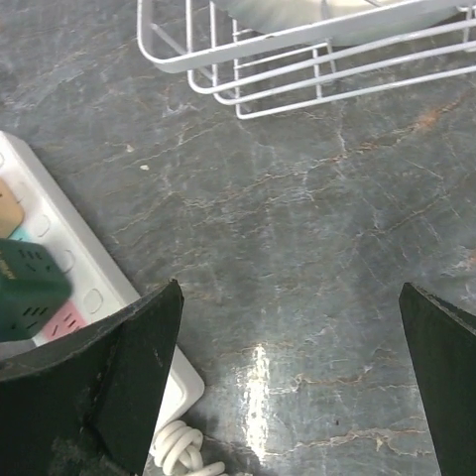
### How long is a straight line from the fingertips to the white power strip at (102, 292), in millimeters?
It measures 195 millimeters.

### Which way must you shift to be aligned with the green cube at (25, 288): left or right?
Left!

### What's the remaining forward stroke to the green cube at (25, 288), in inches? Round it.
About 2 inches.

